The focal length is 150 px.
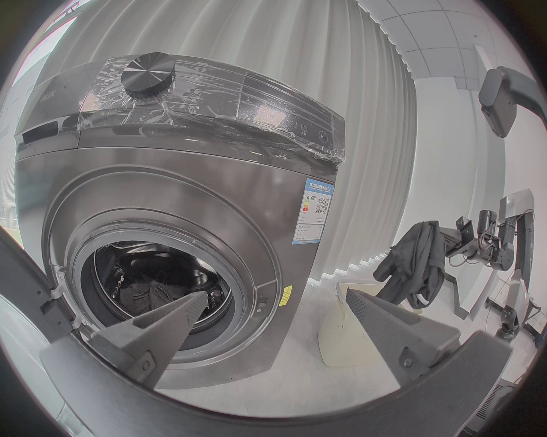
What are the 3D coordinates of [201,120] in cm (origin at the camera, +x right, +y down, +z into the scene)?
(-7.4, -10.1, 12.7)

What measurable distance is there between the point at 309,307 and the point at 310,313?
0.147 feet

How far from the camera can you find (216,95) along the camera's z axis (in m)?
0.13

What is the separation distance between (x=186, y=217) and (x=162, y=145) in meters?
0.09

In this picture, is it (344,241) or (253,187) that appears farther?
(344,241)

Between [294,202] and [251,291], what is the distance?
173mm

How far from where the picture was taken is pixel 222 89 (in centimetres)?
12.7

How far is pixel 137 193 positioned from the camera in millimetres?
132

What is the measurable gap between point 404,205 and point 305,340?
2115mm

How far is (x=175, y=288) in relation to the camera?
317mm

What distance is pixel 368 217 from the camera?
3.865 ft

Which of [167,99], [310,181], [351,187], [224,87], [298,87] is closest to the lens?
[167,99]

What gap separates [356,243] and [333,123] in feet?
3.97

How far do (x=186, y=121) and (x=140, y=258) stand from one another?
1.618 feet

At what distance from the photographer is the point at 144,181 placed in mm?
130

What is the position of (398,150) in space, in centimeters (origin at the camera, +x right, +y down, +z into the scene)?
(127.4, -68.5, 113.6)

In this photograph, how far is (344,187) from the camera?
2.912ft

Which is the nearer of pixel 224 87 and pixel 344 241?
pixel 224 87

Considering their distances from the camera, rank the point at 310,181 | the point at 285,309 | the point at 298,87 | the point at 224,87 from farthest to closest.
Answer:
the point at 298,87 > the point at 285,309 > the point at 310,181 > the point at 224,87

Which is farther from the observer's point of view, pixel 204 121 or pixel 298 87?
pixel 298 87

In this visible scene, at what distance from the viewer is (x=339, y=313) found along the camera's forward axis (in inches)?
18.66

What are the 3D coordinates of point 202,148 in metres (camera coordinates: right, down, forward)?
(-0.076, -0.075, 0.141)

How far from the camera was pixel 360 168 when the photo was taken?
920 mm
